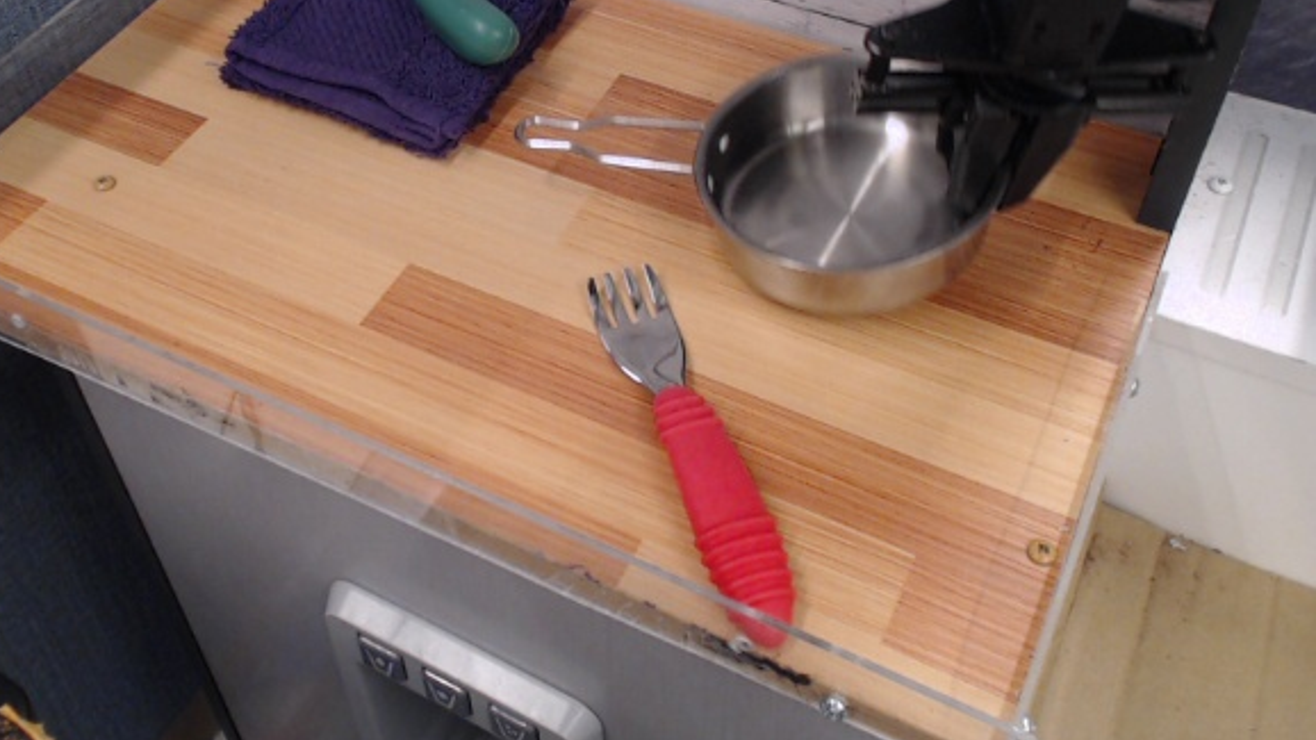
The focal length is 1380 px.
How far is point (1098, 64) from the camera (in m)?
0.402
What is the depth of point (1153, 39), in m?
0.409
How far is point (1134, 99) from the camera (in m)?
0.423
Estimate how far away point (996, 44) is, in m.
0.404
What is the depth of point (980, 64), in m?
0.402
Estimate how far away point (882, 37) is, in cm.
40.3
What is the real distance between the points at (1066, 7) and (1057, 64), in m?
0.023
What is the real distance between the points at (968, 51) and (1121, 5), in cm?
4.3
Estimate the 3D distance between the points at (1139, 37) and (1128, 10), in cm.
1.2
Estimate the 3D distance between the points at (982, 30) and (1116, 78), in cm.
5.0
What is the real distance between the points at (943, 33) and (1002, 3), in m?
0.018
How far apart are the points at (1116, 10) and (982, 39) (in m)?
0.038
